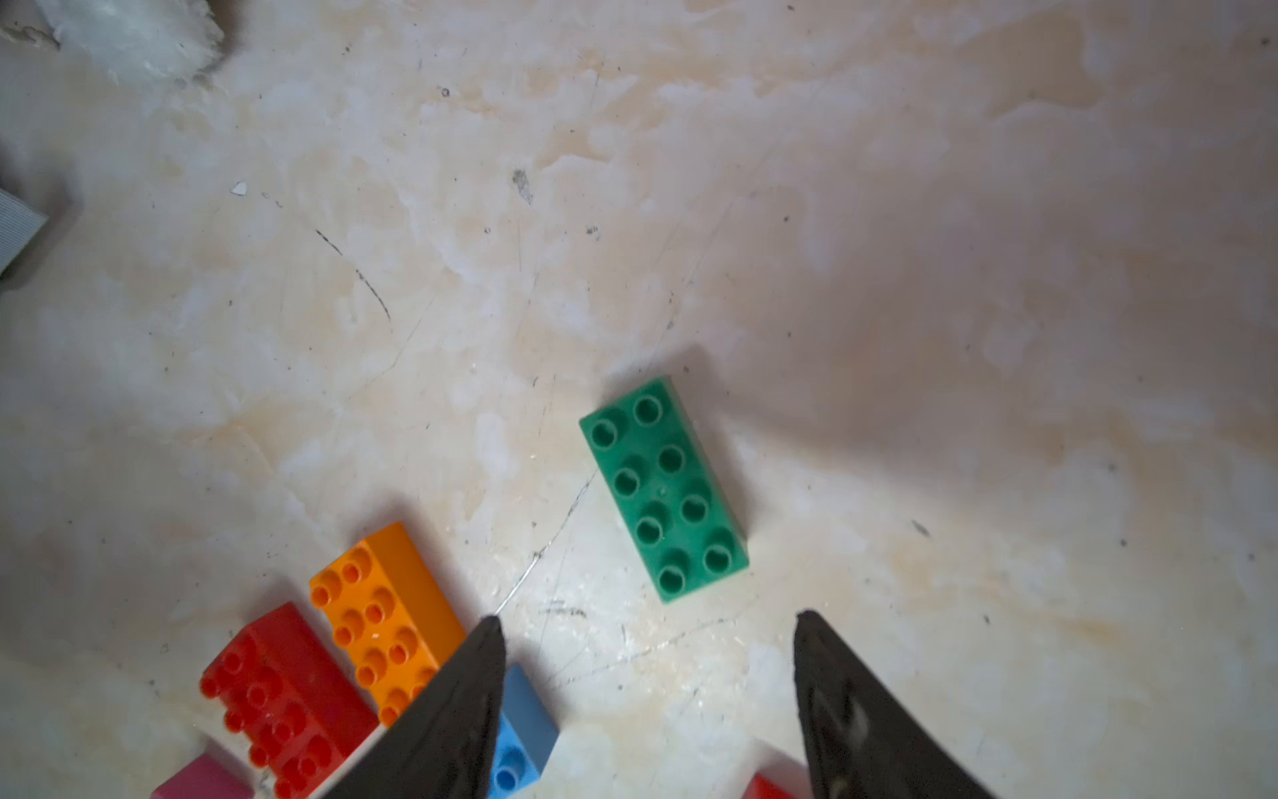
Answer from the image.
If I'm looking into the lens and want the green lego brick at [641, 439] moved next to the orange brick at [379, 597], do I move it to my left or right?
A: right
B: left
A
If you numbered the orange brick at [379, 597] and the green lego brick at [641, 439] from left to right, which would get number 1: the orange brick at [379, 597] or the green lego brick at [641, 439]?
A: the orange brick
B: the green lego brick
A
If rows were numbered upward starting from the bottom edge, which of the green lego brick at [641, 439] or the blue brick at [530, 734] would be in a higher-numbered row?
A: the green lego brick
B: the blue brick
A
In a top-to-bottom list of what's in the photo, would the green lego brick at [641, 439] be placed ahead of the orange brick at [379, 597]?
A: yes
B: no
A
